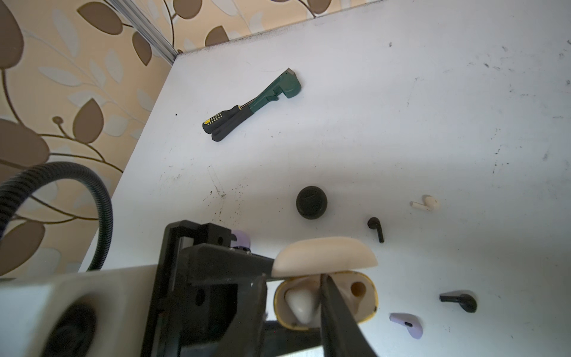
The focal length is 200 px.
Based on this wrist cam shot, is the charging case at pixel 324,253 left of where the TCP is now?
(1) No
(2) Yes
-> (1)
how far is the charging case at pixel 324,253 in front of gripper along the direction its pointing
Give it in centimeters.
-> 0.8 cm
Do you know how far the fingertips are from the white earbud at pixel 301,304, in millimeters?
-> 10 mm
